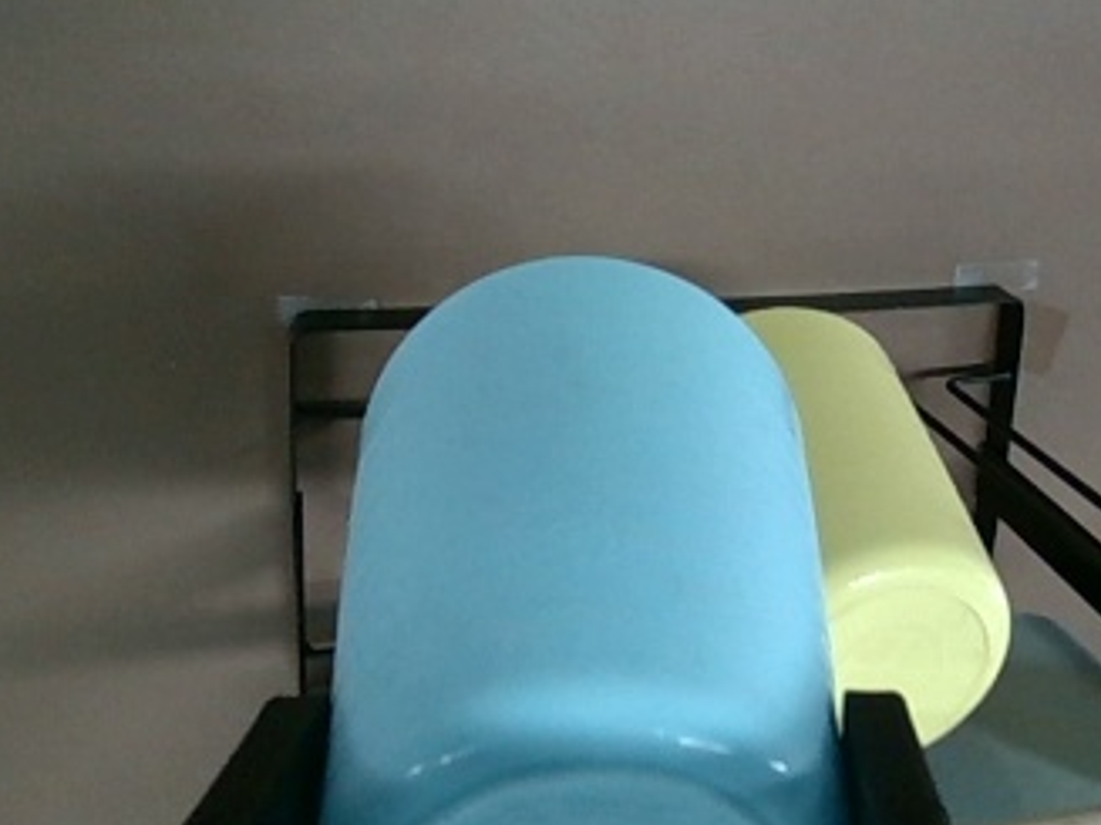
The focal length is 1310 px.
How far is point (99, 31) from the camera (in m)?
0.333
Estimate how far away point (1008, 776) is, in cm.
31.6
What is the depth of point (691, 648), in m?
0.134
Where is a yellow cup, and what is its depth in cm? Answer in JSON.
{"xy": [917, 611], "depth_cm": 26.1}
